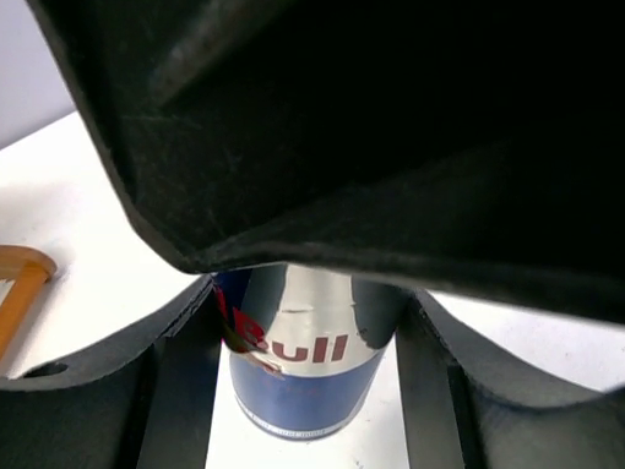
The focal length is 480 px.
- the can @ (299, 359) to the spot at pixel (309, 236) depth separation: 7.0 cm
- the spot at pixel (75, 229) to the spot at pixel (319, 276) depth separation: 36.9 cm
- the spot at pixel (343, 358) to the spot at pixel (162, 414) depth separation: 3.6 cm
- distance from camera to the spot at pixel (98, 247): 45.1 cm
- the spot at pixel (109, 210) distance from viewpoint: 47.9 cm
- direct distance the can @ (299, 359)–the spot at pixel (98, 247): 38.1 cm
